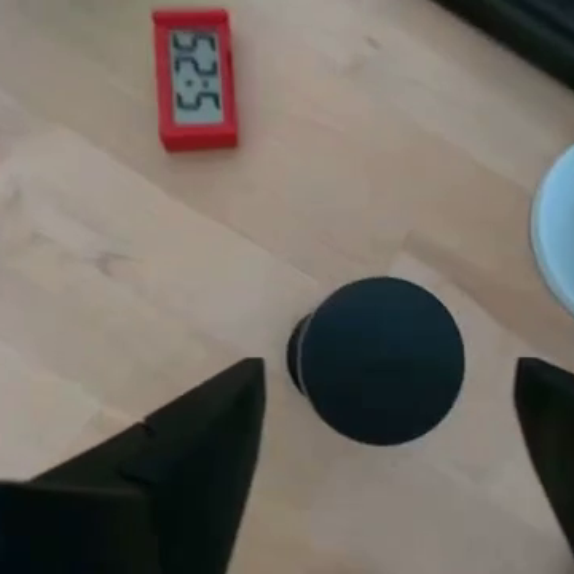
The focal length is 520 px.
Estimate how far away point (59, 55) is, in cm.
23.8
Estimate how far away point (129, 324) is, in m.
0.225
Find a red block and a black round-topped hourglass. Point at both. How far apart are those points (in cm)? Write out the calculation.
Red block: at (193, 80), depth ≈ 23.1 cm
Black round-topped hourglass: at (375, 359), depth ≈ 13.2 cm
Difference across the image ≈ 13.4 cm
Depth difference = 23.1 - 13.2 = 9.9 cm
Distance = √(difference across the image² + depth difference²) = √(13.4² + 9.9²) = 16.7 cm
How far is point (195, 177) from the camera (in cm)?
23.8
